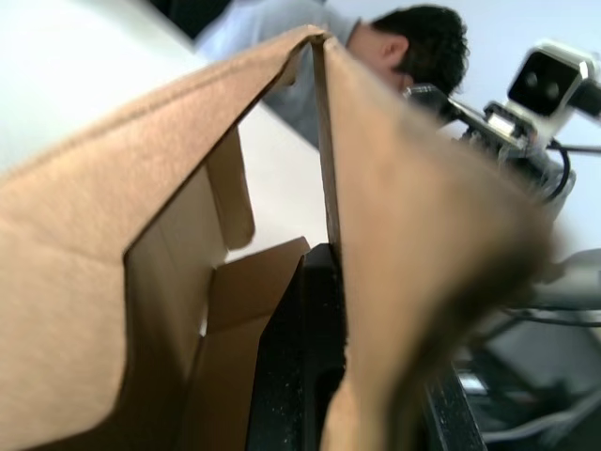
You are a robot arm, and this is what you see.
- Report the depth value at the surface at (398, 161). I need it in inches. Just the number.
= 2.4
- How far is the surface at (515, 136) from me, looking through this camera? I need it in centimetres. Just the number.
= 25.3
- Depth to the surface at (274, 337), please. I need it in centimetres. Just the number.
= 7.0
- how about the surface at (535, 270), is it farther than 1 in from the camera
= yes
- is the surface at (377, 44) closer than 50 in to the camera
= yes
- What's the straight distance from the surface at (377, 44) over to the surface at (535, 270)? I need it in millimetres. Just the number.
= 959
